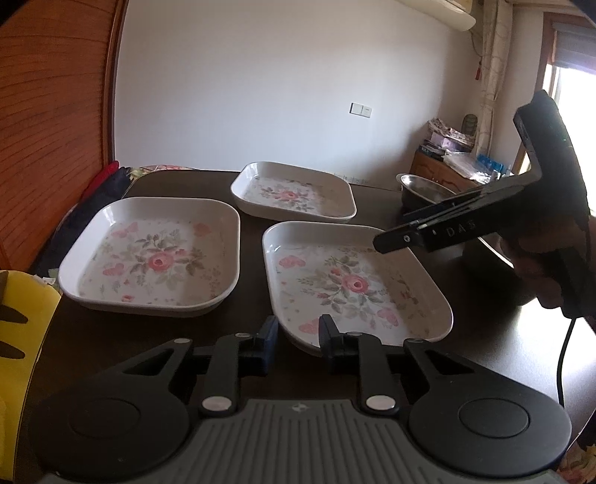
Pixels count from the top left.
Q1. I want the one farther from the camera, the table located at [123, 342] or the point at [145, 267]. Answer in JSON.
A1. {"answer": "point at [145, 267]"}

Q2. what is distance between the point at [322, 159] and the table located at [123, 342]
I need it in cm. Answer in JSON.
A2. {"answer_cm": 203.3}

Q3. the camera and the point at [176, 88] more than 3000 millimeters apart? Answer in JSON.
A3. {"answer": false}

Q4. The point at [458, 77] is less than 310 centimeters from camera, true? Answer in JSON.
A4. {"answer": true}

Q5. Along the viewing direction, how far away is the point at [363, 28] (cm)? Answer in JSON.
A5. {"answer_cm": 141.1}

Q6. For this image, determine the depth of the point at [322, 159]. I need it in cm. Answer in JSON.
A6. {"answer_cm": 199.3}

